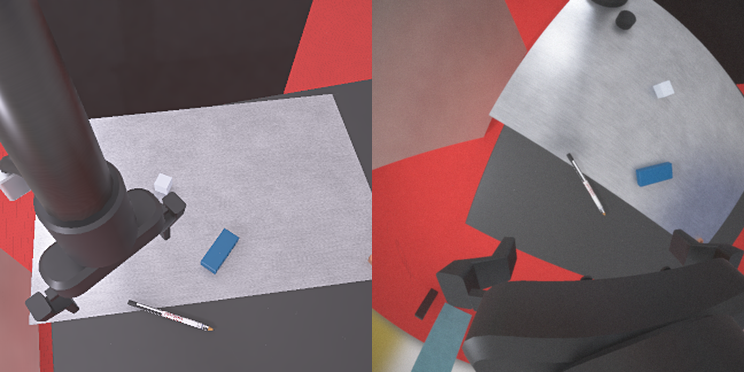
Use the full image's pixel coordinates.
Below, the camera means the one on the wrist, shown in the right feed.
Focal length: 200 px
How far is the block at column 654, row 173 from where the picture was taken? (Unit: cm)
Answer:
32.6
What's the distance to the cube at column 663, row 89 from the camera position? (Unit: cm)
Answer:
27.3
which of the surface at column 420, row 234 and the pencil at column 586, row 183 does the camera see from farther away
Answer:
surface at column 420, row 234
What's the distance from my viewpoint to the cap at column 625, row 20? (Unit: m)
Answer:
0.234
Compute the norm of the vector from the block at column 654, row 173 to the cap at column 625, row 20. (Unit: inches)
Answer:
11.1
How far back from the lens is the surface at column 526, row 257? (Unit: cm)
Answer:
142.9
